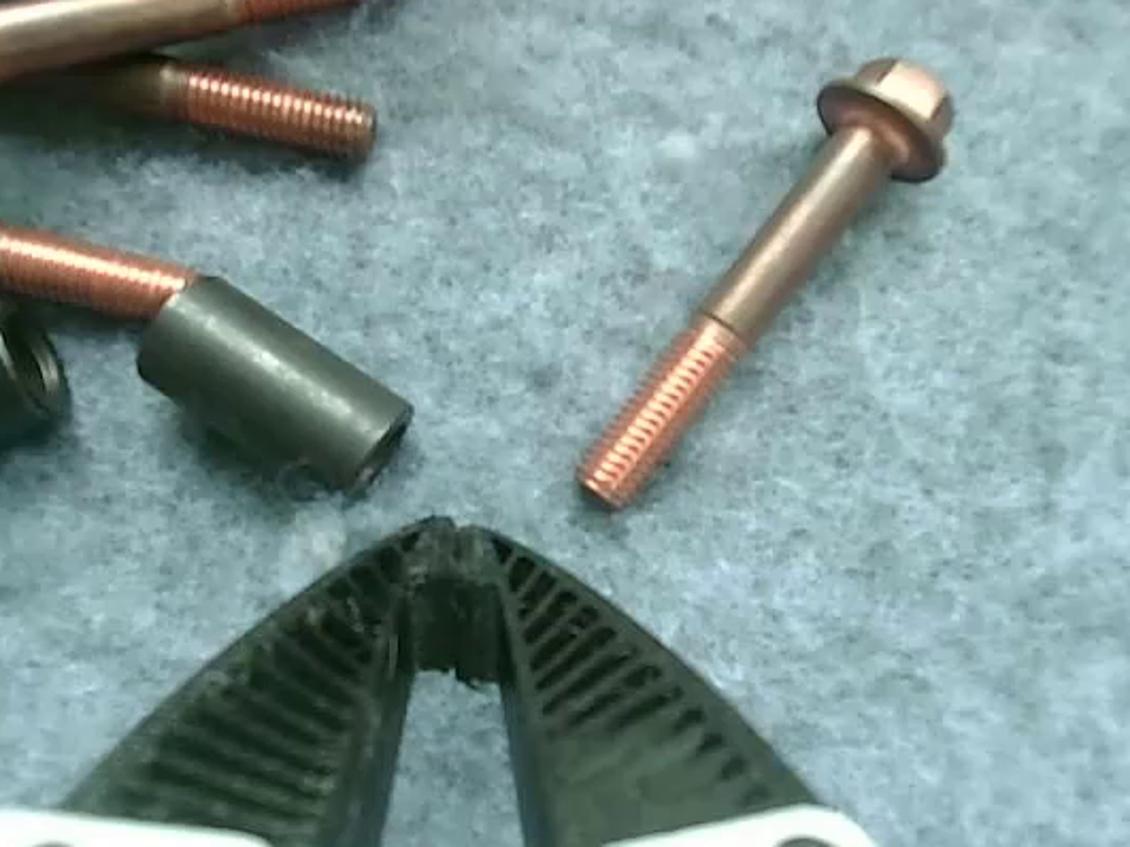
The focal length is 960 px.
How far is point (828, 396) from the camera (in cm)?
14.2
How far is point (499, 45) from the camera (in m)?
0.149
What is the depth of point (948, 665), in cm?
13.6
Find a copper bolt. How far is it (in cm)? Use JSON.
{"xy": [156, 86], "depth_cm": 13.8}
